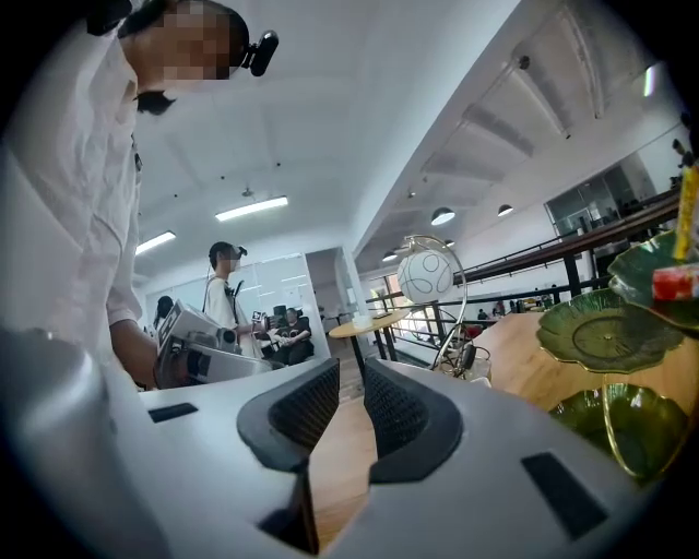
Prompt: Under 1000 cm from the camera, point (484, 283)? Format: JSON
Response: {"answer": true}

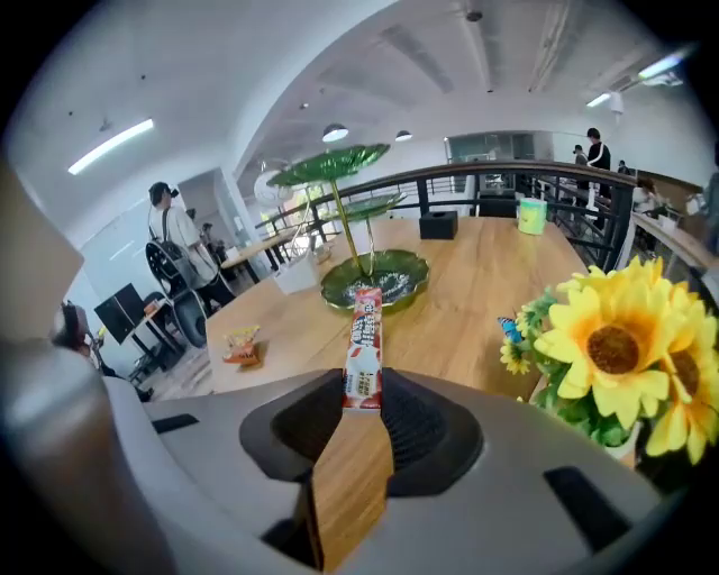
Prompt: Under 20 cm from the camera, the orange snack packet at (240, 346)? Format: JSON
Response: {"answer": false}

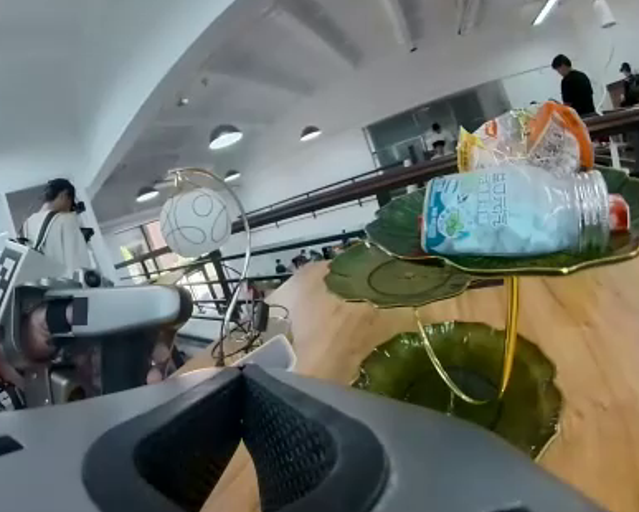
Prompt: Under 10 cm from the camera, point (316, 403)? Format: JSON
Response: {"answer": true}

